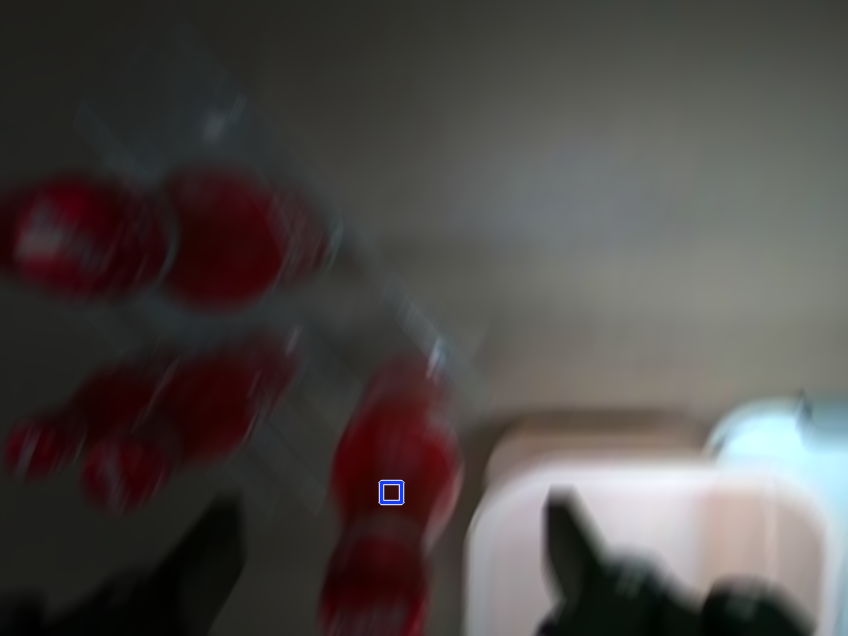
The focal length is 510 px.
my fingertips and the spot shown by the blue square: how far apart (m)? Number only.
0.003
